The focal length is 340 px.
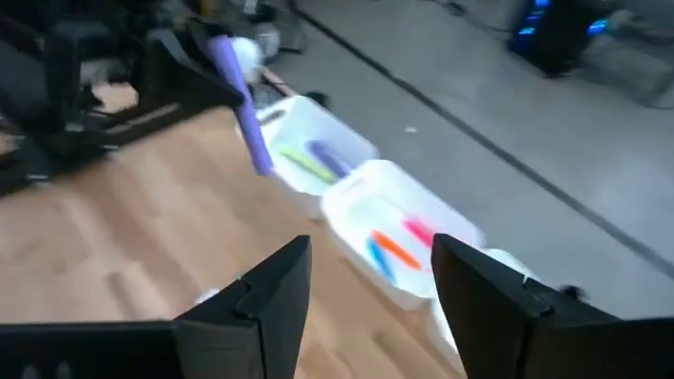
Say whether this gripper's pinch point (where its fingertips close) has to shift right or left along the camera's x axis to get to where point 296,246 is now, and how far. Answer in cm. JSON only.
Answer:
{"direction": "left", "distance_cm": 2.3}

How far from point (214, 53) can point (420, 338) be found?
41.0 centimetres

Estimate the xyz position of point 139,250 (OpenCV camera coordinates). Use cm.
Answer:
(-29.2, 8.6, 48.8)

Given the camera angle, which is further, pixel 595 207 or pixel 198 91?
pixel 595 207

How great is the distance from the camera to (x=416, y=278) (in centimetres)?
49.3

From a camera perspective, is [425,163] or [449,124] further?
[449,124]

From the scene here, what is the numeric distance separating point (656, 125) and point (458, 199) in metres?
1.619

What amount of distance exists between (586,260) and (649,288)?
264 mm

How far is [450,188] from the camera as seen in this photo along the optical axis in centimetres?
172.5

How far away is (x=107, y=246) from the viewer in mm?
486

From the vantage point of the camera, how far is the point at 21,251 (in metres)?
0.470

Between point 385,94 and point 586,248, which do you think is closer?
point 586,248

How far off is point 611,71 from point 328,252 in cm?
299.6

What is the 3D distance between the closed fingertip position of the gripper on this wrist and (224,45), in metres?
0.253

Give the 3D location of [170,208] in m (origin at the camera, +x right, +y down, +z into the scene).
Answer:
(-0.270, 0.029, 0.533)

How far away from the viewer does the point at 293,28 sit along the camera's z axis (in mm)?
2502

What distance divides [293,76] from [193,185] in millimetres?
1785

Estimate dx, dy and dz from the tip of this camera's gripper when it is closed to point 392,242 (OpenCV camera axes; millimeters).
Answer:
(67, 62, 418)

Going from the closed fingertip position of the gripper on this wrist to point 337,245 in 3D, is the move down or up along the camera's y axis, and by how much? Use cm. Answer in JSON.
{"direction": "down", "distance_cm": 6.4}

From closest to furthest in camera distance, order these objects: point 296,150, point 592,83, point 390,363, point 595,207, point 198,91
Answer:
point 198,91
point 390,363
point 296,150
point 595,207
point 592,83

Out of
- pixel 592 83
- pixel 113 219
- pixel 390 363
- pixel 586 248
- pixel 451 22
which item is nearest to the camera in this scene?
pixel 390 363

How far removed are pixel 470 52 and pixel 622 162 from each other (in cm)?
125.5

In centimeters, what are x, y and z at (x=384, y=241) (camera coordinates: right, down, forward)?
(6.6, 7.9, 52.7)

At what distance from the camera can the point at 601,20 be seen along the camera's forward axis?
7.137 ft

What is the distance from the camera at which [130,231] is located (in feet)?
1.655

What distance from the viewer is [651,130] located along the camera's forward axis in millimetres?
2167

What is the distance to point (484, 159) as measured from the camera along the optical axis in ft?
6.156
